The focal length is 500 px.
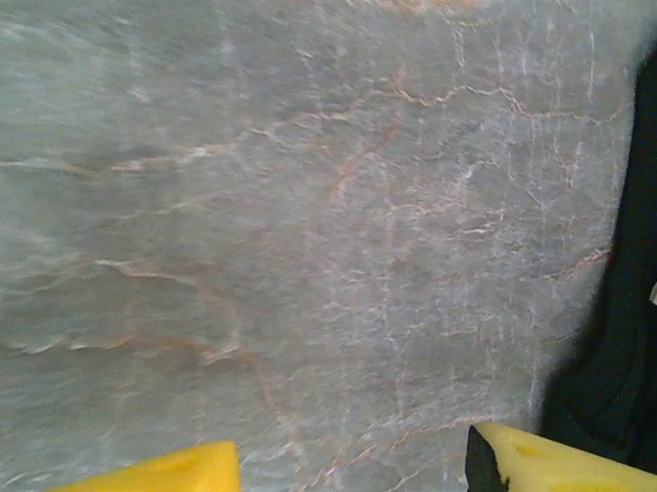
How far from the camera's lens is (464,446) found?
173mm

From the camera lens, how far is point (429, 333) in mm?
162

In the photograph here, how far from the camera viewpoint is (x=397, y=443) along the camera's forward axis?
6.38 inches

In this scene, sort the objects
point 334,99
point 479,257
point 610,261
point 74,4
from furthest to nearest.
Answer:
point 610,261 → point 479,257 → point 334,99 → point 74,4

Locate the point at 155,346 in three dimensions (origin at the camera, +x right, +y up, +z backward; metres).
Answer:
(-0.045, -0.026, -0.130)

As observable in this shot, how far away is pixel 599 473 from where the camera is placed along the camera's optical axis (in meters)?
0.068

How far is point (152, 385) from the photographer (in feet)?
0.430

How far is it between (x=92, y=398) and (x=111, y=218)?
1.80 inches

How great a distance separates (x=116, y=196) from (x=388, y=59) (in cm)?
8.4

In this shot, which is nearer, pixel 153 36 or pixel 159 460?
pixel 159 460

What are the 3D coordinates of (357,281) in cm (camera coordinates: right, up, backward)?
(0.9, -1.1, -15.0)

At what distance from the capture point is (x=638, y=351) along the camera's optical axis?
18.7 centimetres

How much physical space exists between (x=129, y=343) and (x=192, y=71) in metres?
0.070

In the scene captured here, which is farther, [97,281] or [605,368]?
[605,368]

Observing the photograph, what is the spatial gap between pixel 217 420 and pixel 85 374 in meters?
0.036

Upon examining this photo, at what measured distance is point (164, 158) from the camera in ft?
0.416

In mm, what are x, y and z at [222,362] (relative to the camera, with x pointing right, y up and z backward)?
(-29, -32, -137)

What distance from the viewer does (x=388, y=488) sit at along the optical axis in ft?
0.533

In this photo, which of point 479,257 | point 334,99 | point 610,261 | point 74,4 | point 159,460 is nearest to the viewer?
point 159,460

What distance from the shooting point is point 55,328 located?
12.1cm

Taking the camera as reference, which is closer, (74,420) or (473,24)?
(74,420)

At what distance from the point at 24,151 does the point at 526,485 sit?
0.120 meters

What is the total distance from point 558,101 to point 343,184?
0.283ft
